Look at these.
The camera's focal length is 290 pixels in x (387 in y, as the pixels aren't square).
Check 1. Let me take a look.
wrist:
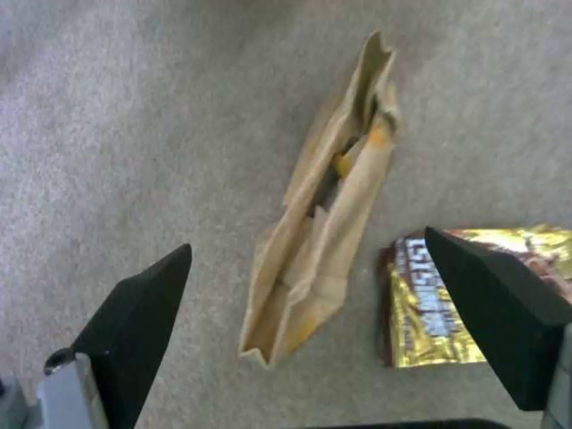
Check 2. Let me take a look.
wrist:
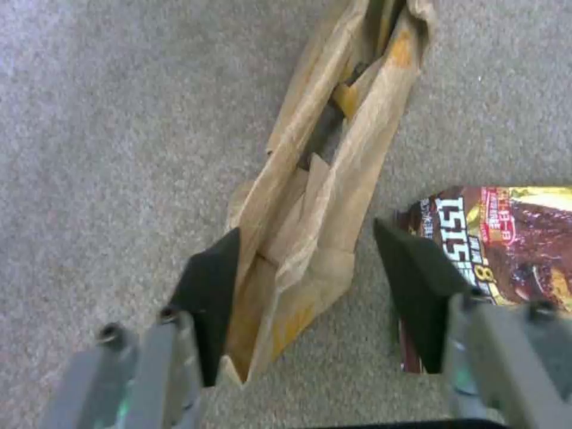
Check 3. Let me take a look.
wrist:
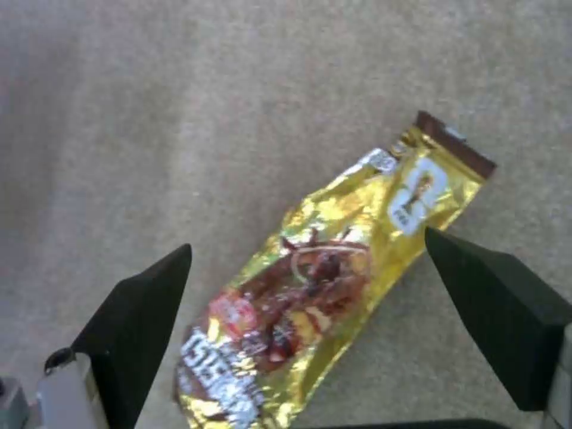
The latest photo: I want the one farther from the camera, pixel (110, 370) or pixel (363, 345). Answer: pixel (363, 345)
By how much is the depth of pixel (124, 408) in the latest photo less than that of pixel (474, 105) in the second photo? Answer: 11.0 cm
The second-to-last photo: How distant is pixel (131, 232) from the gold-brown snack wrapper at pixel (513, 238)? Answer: 22.3 cm
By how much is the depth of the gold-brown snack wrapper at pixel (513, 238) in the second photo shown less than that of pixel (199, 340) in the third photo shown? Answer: 2.9 cm
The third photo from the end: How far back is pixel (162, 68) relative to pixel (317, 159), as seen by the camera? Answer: 8.6 cm
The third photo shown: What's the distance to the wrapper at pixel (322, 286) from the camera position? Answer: 16.7 cm
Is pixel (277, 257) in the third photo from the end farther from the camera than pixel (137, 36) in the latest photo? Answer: no
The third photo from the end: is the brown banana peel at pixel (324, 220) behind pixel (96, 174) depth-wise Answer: no
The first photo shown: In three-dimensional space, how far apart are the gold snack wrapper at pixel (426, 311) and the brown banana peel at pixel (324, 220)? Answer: 8.9 cm
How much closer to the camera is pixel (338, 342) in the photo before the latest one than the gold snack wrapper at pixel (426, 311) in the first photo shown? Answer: 4.6 cm
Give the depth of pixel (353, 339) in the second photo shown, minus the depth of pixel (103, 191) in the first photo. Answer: -11.5 cm
